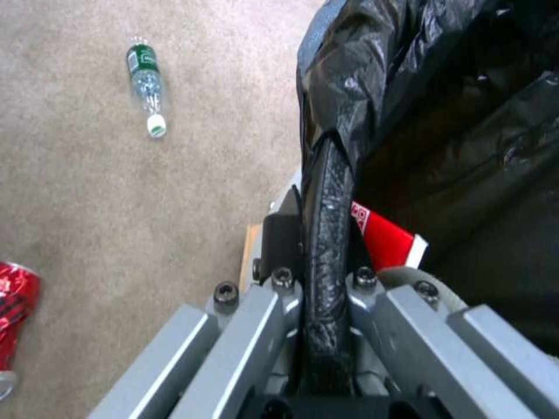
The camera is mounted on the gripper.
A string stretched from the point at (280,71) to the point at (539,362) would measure 84.8 centimeters.
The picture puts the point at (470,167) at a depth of 19.6 centimeters.
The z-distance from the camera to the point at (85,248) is 44.1 centimeters.
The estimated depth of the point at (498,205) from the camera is 18.9 centimeters.
